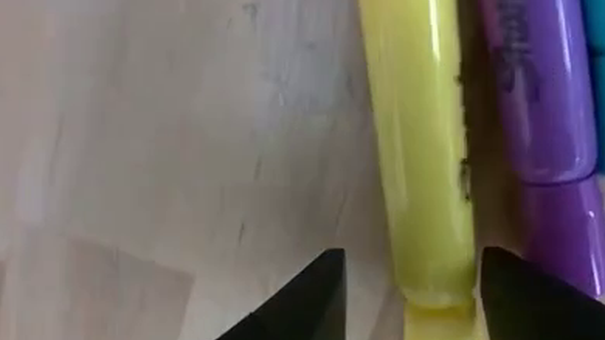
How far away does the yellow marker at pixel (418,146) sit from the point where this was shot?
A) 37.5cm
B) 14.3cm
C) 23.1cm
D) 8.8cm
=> D
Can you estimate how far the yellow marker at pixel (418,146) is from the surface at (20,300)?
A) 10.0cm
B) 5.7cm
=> A
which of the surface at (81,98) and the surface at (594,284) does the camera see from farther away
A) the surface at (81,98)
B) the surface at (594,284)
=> A
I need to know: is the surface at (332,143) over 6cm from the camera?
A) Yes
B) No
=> A
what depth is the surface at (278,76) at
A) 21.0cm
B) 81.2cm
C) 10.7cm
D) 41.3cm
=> C
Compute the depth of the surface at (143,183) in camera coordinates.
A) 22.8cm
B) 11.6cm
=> B
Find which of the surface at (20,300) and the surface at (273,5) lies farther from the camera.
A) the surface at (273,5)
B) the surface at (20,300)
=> B
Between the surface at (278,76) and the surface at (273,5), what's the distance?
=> 1.4cm
